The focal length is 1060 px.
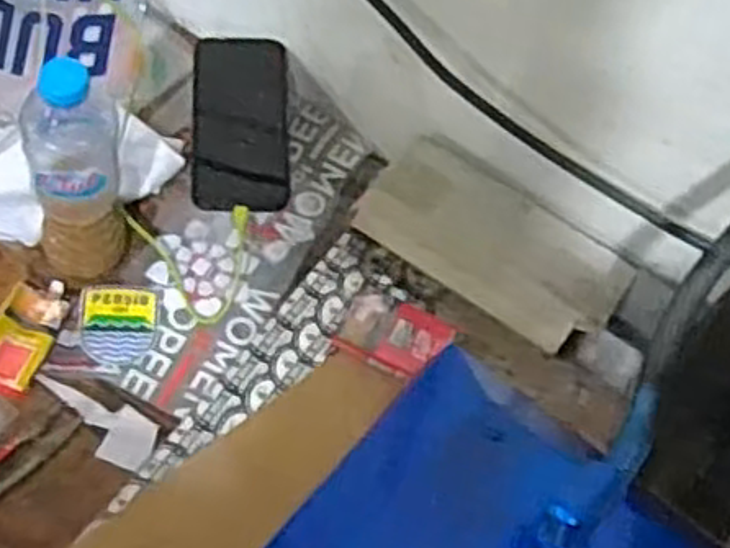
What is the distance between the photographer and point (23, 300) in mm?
803

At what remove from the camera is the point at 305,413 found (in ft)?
2.48

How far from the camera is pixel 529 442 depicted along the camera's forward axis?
22.06 inches

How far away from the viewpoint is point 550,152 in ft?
2.62

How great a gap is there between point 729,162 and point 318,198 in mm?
340

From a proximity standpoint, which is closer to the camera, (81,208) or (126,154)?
(81,208)

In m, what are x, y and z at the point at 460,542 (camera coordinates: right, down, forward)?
(0.044, 0.126, 0.519)

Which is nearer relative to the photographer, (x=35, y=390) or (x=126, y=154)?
(x=35, y=390)

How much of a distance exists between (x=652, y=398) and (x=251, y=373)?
29.8 cm

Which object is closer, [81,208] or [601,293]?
[81,208]

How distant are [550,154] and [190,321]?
0.30 metres

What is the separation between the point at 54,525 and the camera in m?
0.73

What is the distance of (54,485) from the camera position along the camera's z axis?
749 millimetres

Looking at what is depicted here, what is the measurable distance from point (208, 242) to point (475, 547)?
1.388ft

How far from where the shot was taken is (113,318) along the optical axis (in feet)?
2.70

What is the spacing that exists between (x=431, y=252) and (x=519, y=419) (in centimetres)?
26.1

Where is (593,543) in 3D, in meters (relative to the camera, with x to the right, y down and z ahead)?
(0.106, 0.126, 0.525)

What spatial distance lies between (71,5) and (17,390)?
0.37m

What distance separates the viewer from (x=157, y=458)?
73.1 cm

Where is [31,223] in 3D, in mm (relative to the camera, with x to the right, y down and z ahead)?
(-268, -40, 831)

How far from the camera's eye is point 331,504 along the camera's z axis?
51.8cm
